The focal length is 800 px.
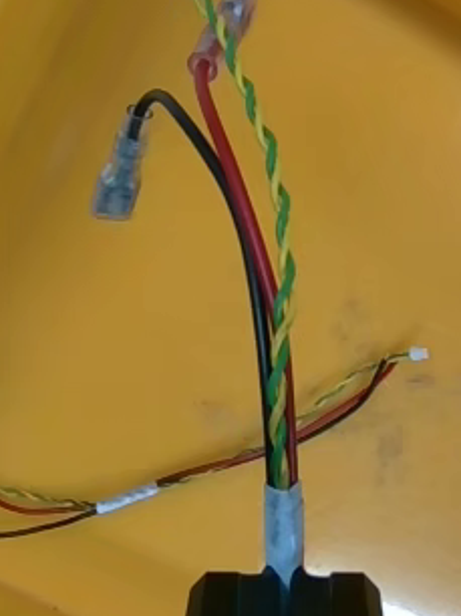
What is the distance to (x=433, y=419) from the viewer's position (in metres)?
0.289

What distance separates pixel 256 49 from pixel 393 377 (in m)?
0.123

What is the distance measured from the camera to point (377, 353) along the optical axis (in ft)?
0.917

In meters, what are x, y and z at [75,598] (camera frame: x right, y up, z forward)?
(-0.059, -0.111, 0.325)

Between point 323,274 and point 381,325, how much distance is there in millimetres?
28

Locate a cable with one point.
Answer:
(270,313)

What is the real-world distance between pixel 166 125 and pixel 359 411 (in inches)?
4.80

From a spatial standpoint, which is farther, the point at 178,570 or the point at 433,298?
the point at 178,570

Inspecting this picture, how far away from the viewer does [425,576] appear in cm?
31.6

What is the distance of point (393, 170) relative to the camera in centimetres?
25.4

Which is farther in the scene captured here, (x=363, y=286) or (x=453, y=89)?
(x=363, y=286)

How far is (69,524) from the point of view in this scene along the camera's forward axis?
1.023ft

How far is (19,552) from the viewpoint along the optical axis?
317mm

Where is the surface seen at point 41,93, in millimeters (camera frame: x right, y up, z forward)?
(-60, 68, 250)

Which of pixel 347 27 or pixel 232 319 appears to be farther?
pixel 232 319

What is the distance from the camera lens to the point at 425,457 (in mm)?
295

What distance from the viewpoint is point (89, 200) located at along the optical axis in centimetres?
26.3

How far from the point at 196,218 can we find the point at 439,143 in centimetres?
8.3
